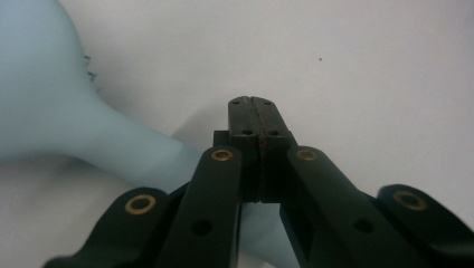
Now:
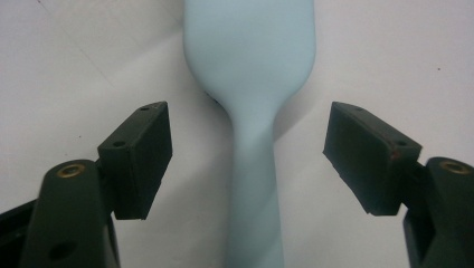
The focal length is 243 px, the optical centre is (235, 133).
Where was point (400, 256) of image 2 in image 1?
out of view
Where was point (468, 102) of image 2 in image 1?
[356, 94]
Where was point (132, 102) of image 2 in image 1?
out of view
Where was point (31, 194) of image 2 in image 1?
out of view
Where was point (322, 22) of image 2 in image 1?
[159, 10]
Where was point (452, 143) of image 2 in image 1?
[340, 149]
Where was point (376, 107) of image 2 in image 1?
hidden
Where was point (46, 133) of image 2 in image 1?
out of view
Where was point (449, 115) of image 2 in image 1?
[335, 114]
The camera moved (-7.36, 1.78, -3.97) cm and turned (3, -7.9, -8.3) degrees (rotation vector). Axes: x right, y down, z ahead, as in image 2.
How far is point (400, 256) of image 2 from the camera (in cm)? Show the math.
Match in image 1: out of view, so can't triangulate
Depth by eye ≈ 14.3 cm
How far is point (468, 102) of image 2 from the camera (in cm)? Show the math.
Match in image 1: (356, 94)
Lens distortion: small
Corrected for the turn = (356, 94) rotated by (-3, 7.9, 8.3) degrees = (404, 126)
Shift in x = 404 - 468 = -64 px
Pixels from centre = 404 - 235 = 169 px
Depth = (focal length · move right - pixels from centre · move ahead) / shift = (243 · (-7.36) - 169 · (-3.97)) / (-64) = (-1788.48 - (-670.93)) / (-64) = -1117.55 / (-64) = 17.5 cm
